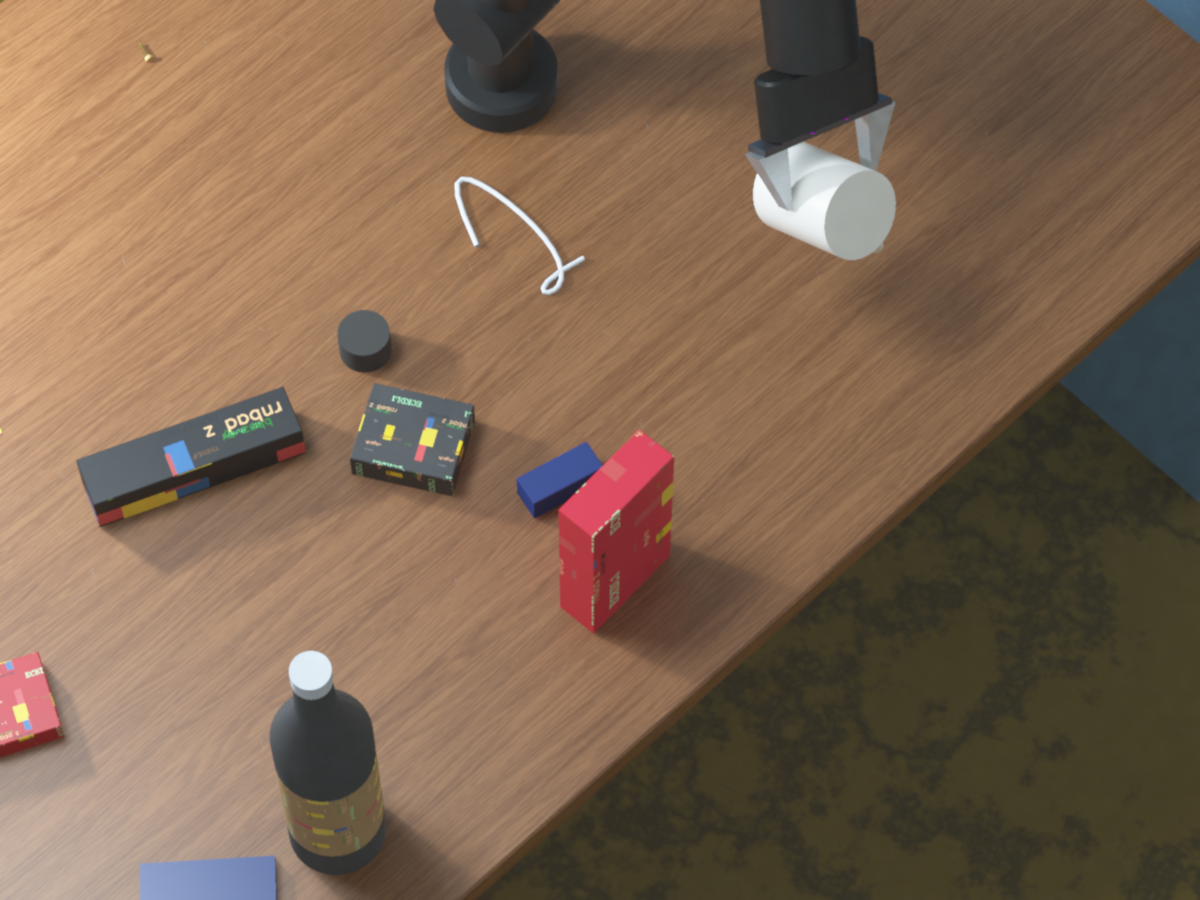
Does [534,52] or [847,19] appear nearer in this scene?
[847,19]

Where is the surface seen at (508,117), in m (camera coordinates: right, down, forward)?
(-0.078, -0.285, 3.001)

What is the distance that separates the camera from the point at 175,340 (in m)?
2.929

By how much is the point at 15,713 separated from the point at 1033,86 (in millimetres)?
1032

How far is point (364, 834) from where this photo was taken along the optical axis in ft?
8.724

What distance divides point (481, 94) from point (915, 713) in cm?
87.7

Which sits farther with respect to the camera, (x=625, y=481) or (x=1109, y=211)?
(x=1109, y=211)

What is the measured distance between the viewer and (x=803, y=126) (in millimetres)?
2742

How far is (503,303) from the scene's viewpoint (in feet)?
9.667

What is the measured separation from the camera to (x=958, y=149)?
3.019 m

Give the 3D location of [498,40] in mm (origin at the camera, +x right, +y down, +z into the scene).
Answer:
(-84, -338, 2892)

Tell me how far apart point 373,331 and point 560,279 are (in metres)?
0.169

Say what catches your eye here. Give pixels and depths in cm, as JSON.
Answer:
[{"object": "cap", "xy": [364, 341], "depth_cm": 289.5}]

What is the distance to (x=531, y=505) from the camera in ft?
9.309

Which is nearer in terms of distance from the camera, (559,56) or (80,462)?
(80,462)

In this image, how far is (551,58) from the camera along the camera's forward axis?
3.020m

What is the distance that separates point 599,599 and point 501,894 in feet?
2.455

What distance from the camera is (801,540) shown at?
9.330 ft
